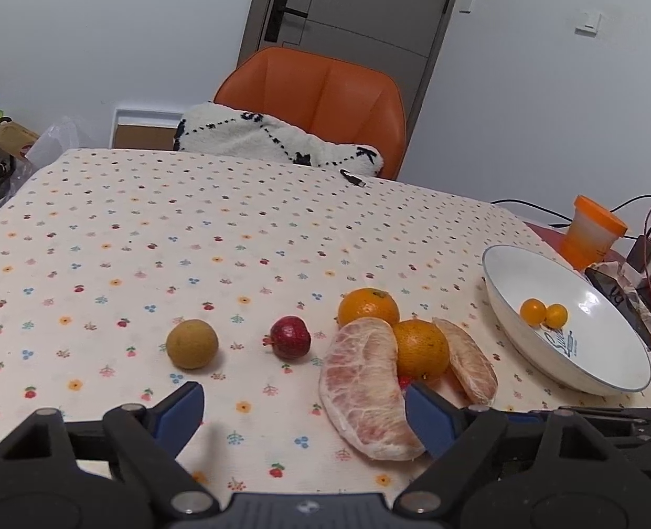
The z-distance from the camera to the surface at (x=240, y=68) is 891 millimeters.
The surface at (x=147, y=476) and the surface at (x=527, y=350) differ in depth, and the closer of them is the surface at (x=147, y=476).
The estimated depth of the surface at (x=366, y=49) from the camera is 1572 millimeters.
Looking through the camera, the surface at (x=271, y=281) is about 285 millimeters away.
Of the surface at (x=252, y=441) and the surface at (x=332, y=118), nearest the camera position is the surface at (x=252, y=441).
